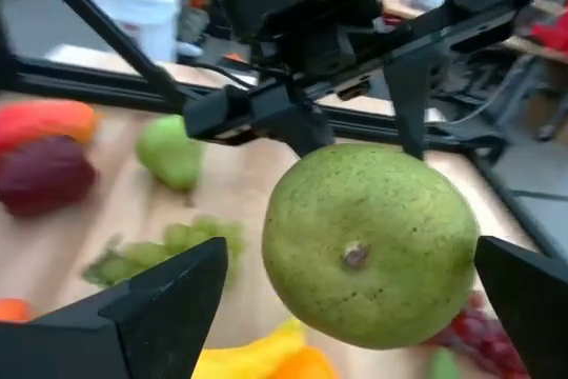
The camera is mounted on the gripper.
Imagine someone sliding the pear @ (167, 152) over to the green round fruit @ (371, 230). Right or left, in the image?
right
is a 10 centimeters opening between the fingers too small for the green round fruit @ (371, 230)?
nope
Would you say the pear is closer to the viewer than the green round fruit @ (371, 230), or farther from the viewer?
farther
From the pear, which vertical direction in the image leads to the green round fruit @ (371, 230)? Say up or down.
down
